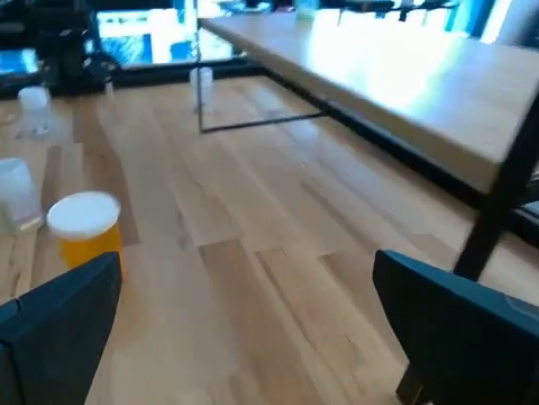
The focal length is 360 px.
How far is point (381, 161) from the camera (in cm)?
43.3
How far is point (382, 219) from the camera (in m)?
0.33
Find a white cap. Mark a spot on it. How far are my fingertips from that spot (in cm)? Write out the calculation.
Where the fingertips would meet: at (252, 265), depth ≈ 10.9 cm
White cap: at (82, 215), depth ≈ 23.9 cm
Forward = object depth - fingertip depth = 23.9 - 10.9 = 13.0 cm
Right of the fingertips ≈ -9.9 cm
Down from the fingertips ≈ -1.1 cm
Total distance = sqrt(forward^2 + right^2 + down^2) = sqrt(13.0^2 + (-9.9)^2 + (-1.1)^2) = 16.4 cm
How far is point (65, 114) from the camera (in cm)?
57.3
